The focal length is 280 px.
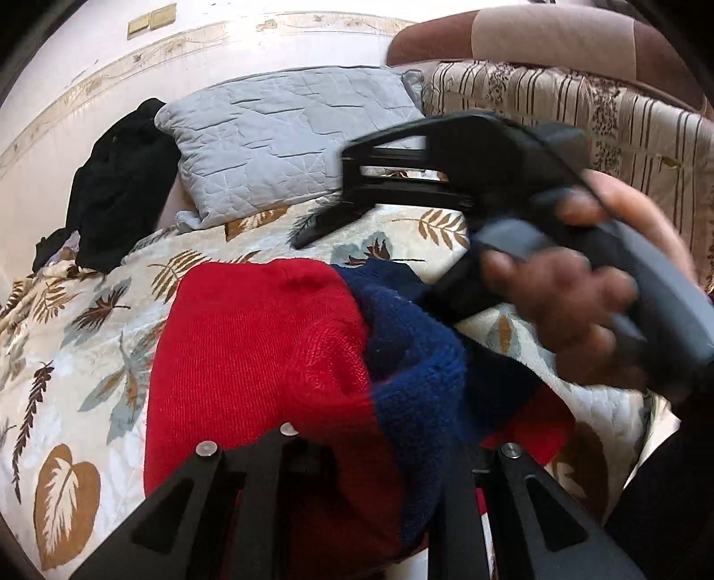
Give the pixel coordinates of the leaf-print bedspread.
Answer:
[80,339]

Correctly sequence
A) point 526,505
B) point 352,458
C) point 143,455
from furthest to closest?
1. point 143,455
2. point 352,458
3. point 526,505

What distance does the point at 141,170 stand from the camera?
0.389m

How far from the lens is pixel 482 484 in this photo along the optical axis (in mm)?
65

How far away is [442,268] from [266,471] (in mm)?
276

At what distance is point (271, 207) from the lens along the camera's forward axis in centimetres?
43.5

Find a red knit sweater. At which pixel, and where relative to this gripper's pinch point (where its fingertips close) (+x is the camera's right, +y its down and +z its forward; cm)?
(250,357), offset (-5.6, -0.8, 0.6)

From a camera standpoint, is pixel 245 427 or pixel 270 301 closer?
pixel 245 427

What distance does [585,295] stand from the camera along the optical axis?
72 millimetres

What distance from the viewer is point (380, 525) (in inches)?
2.66

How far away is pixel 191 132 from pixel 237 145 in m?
0.108

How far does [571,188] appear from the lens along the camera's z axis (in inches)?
3.35

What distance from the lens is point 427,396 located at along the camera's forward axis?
0.065 m

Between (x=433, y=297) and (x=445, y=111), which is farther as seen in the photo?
(x=445, y=111)

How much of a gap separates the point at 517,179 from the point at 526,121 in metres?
0.480

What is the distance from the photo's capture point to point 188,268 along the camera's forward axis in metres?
0.338

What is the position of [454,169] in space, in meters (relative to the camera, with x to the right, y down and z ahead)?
(0.048, -0.066, 0.113)

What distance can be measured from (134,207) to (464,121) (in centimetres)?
60.1

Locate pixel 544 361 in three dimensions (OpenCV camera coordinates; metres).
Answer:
(0.151, 0.044, 0.178)
